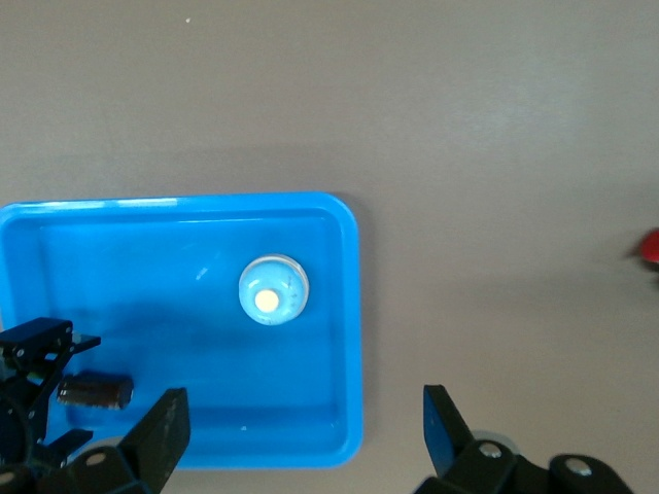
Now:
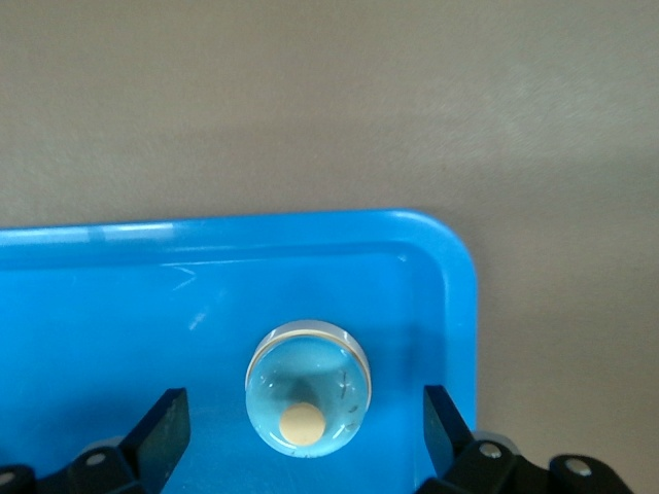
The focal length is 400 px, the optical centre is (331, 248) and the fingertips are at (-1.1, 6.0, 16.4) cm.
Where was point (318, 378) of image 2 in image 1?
[276, 278]
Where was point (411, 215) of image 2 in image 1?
[328, 196]
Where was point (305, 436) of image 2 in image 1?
[268, 306]
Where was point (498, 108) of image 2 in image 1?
[377, 139]
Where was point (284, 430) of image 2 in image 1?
[257, 302]
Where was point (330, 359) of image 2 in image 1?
[283, 270]
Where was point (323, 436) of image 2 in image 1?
[278, 307]
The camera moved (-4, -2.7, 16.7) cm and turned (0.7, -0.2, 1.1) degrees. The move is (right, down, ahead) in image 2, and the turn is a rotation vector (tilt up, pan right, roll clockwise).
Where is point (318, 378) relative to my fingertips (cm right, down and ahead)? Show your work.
Match in image 1: (276, 278)
Lens distortion: small
Corrected for the turn = (276, 278) rotated by (-0.7, 0.2, -1.1) degrees = (278, 284)
Parallax in y = 284 − 378 = -94 px
Pixels from centre = 284 − 248 = 36 px
Depth = (focal length × move down − pixels from centre × move ahead) / parallax = (400 × (-2.7) − 36 × 16.7) / (-94) = (-1080 − 601.2) / (-94) = -1681.2 / (-94) = 17.9 cm
Right of the camera = (x − centre x) × depth / focal length = (318 − 331) × 17.9 / 400 = -0.6 cm
Down from the camera = (y − centre y) × depth / focal length = (378 − 248) × 17.9 / 400 = 5.8 cm
From the fingertips = (right, down, depth) − fingertips = (-0.6, 5.8, 17.9) − (-1.1, 6.0, 16.4) = (0.5, -0.2, 1.5) cm
Between the fingers? no
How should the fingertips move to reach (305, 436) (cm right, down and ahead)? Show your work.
Match in image 1: (268, 306)
Lens distortion: small
Corrected for the turn = (268, 306) rotated by (-0.7, 0.2, -1.1) degrees = (270, 312)
Parallax in y = 312 − 436 = -124 px
Pixels from centre = 312 − 248 = 64 px
Depth = (focal length × move down − pixels from centre × move ahead) / parallax = (400 × (-2.7) − 64 × 16.7) / (-124) = (-1080 − 1068.8) / (-124) = -2148.8 / (-124) = 17.3 cm
Right of the camera = (x − centre x) × depth / focal length = (305 − 331) × 17.3 / 400 = -1.1 cm
Down from the camera = (y − centre y) × depth / focal length = (436 − 248) × 17.3 / 400 = 8.1 cm
From the fingertips = (right, down, depth) − fingertips = (-1.1, 8.1, 17.3) − (-1.1, 6.0, 16.4) = (0.0, 2.1, 0.9) cm
Between the fingers? no
